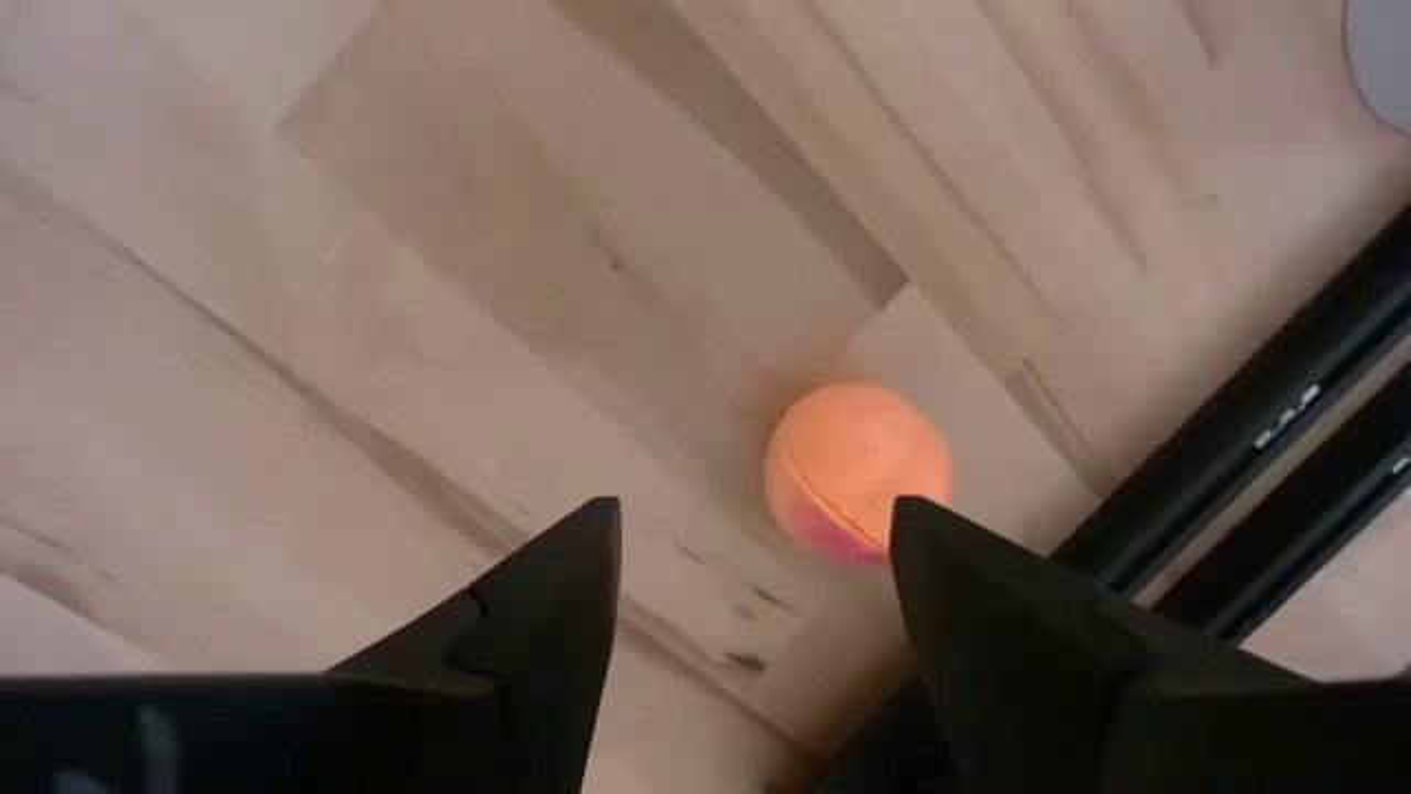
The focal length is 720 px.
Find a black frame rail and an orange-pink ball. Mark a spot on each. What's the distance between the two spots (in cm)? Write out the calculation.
Black frame rail: at (1235, 475), depth ≈ 23.9 cm
Orange-pink ball: at (860, 473), depth ≈ 18.4 cm
Difference across the image ≈ 13.9 cm
Depth difference = 23.9 - 18.4 = 5.5 cm
Total distance = sqrt(difference across the image^2 + depth difference^2) = sqrt(13.9^2 + 5.5^2) = 14.9 cm
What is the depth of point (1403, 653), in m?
0.297
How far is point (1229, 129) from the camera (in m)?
0.221
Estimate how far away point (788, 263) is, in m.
0.206
